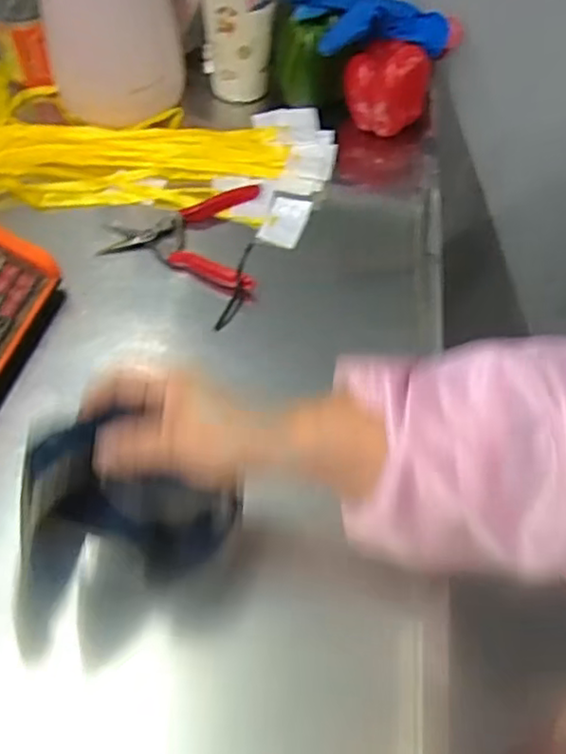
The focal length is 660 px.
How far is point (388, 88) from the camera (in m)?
0.679
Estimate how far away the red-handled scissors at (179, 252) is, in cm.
66.3
